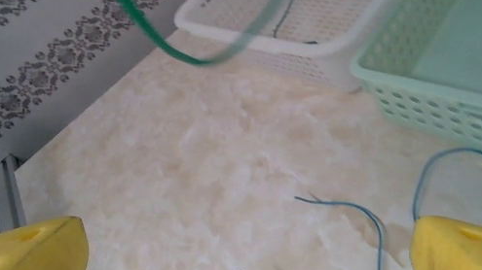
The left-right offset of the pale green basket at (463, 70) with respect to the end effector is twenty-one centimetres right.
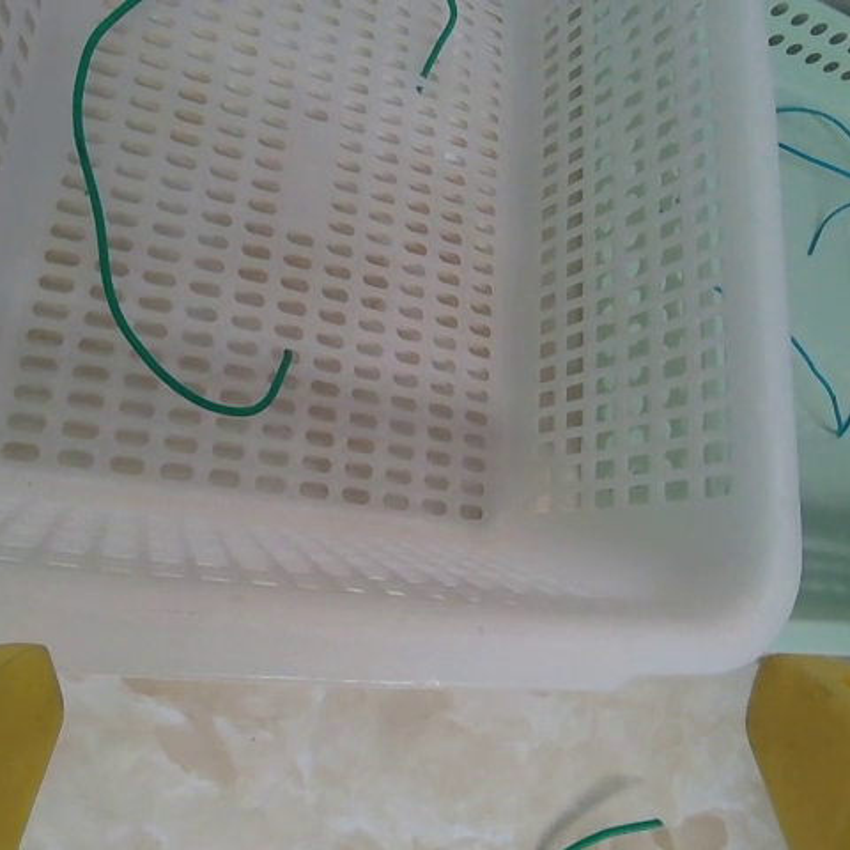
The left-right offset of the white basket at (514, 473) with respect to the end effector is four centimetres right.
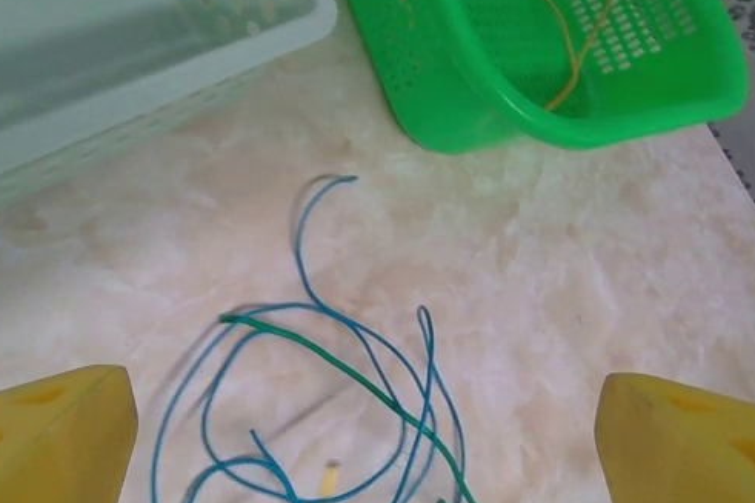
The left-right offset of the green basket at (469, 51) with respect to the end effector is four centimetres right.
